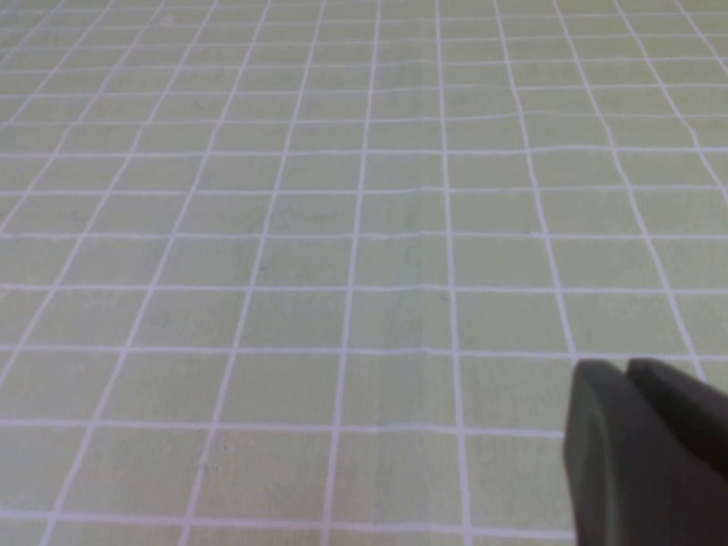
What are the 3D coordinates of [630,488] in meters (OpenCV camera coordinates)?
(0.030, 0.022, 0.077)

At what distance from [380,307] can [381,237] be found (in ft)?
0.185

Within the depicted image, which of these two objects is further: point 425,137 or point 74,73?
point 74,73

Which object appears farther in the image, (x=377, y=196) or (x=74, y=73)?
(x=74, y=73)

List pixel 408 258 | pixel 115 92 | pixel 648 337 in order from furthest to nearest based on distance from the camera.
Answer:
pixel 115 92, pixel 408 258, pixel 648 337

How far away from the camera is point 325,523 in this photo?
0.796 ft

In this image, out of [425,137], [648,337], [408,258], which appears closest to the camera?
[648,337]

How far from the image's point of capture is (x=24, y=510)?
0.255m

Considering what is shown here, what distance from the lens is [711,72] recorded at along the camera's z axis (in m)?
0.491

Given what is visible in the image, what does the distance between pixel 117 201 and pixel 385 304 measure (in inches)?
7.40

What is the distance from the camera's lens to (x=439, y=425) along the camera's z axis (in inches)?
10.68

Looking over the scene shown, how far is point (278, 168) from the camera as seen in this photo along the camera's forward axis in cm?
43.0

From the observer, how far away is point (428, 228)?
0.372m

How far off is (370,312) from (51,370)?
0.144 m

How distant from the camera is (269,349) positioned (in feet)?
1.014

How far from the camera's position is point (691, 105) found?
0.457 m

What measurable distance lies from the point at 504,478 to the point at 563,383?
53 millimetres

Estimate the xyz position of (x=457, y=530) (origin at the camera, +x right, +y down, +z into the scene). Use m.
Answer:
(0.033, 0.083, 0.237)

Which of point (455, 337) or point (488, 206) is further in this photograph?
point (488, 206)

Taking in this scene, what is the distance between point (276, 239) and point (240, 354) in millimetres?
86

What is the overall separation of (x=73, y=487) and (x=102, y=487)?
1.1cm

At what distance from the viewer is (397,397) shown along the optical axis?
11.15 inches

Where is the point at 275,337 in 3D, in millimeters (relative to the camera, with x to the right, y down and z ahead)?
(-39, 23, 315)
